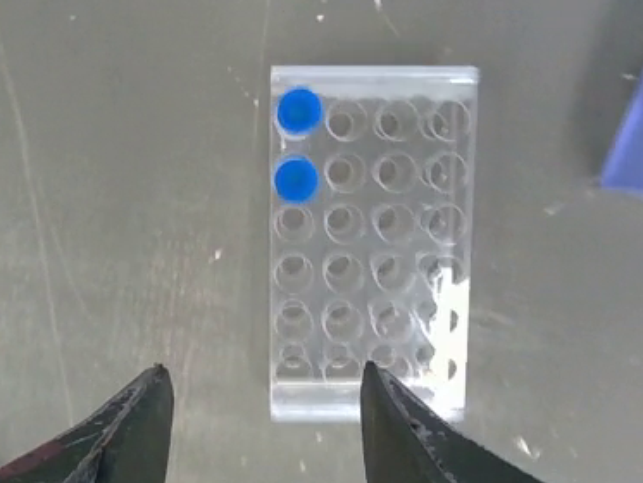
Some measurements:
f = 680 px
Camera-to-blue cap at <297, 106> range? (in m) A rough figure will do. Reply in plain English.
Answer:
I'd say 0.20 m.
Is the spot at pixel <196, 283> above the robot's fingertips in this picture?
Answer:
Yes.
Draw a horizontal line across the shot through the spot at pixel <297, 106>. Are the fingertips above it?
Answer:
No.
